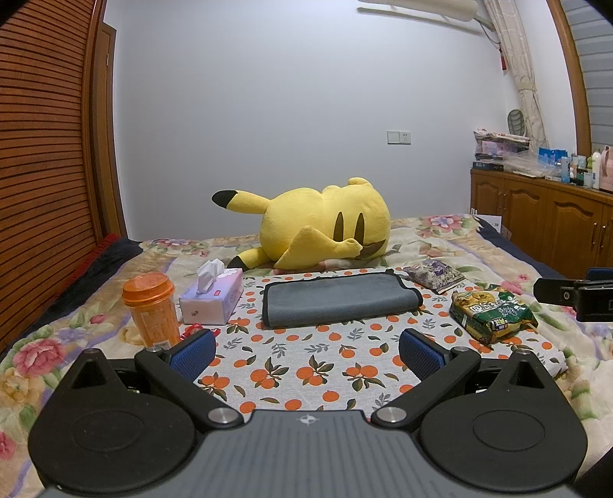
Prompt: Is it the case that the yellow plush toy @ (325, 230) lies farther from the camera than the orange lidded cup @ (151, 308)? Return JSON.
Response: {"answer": true}

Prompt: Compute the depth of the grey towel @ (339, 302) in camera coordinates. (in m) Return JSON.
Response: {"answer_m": 0.536}

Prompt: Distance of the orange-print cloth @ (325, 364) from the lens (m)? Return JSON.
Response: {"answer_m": 0.400}

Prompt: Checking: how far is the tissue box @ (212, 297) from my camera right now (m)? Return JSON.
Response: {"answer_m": 0.500}

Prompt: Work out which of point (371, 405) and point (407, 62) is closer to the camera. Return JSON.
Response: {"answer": "point (371, 405)"}

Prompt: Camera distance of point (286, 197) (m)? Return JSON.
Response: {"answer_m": 0.813}

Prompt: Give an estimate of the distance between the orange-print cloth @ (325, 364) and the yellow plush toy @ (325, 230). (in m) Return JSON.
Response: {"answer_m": 0.463}

